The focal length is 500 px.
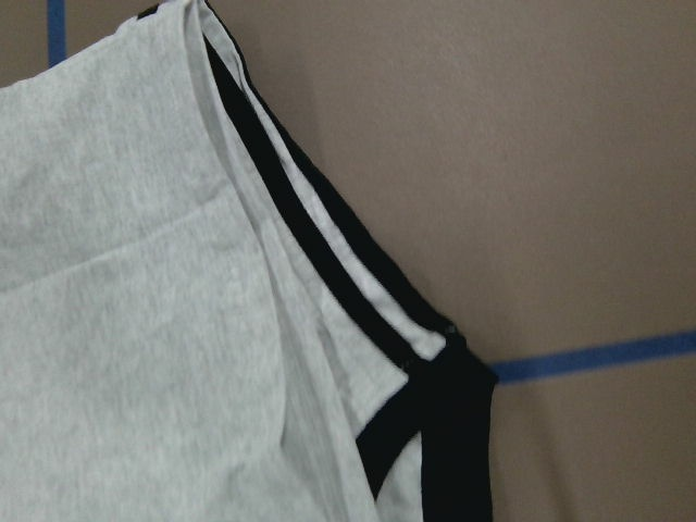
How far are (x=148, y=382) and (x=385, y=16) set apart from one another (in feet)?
0.700

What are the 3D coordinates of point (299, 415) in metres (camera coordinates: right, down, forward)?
(-0.022, 0.068, 0.218)

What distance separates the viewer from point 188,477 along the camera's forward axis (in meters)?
0.216

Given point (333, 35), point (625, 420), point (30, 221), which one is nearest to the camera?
point (625, 420)

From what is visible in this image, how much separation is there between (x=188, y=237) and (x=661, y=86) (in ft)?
0.782

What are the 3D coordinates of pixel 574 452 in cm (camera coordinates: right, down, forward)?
(9.3, 8.0, 20.8)

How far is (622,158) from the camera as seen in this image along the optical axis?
0.235 m

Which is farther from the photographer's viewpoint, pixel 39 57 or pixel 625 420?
pixel 39 57

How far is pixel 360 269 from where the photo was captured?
0.751 feet

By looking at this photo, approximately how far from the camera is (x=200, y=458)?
0.217 meters

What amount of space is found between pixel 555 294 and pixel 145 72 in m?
0.214

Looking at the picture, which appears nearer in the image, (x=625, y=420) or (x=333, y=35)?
(x=625, y=420)

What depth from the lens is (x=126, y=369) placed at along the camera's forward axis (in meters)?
0.226

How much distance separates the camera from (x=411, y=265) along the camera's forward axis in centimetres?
23.0

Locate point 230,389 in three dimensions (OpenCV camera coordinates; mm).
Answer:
(-53, 58, 222)

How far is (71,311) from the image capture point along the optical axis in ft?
0.761

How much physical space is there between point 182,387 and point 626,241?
8.24 inches

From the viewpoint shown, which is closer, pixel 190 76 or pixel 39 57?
pixel 190 76

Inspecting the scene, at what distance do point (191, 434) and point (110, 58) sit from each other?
181 millimetres

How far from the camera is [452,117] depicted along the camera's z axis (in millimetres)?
245

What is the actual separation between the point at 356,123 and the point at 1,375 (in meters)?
0.203

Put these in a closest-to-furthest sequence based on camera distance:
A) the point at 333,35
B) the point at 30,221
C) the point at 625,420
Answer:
the point at 625,420 < the point at 30,221 < the point at 333,35

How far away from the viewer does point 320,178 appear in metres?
0.240
